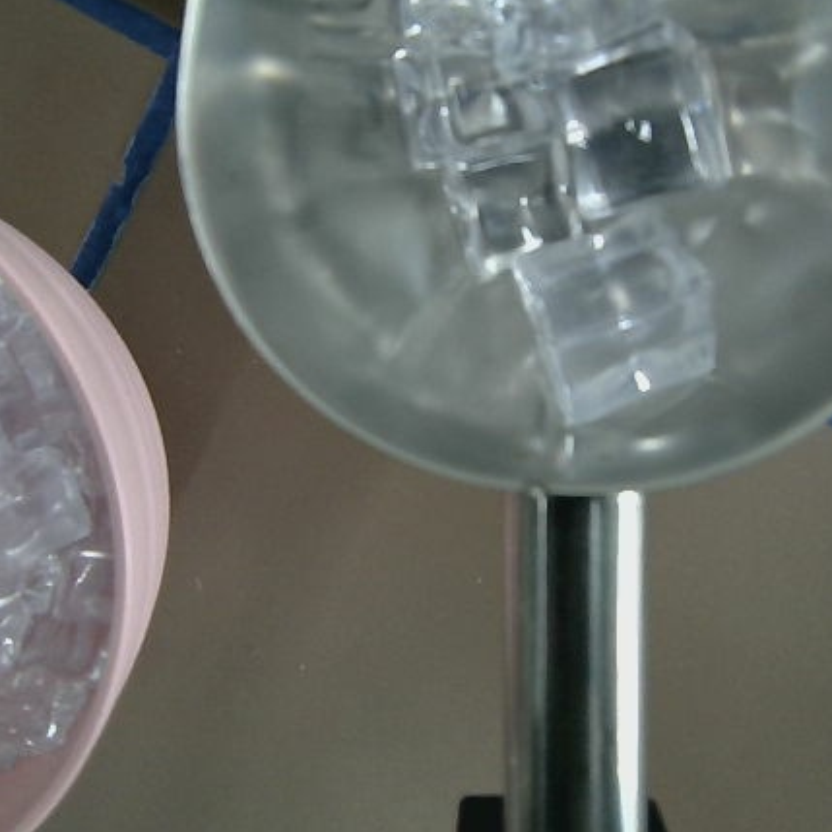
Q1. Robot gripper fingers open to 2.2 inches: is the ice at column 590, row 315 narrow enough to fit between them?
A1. yes

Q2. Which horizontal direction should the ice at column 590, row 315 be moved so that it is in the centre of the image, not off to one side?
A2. left

